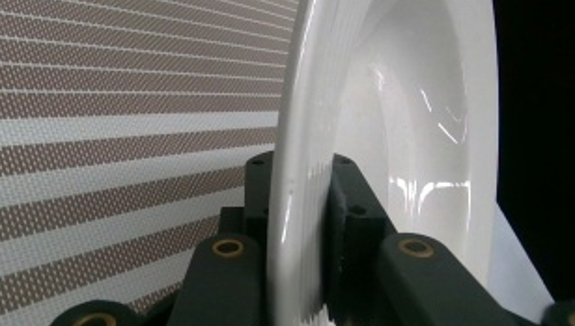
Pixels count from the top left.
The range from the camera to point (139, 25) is twenty-two centimetres.
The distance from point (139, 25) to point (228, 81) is six centimetres.
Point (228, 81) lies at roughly twenty-five centimetres from the camera.
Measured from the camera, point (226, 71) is twenty-five centimetres away.
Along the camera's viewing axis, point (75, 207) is fifteen centimetres out.
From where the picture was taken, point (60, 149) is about fifteen centimetres away.
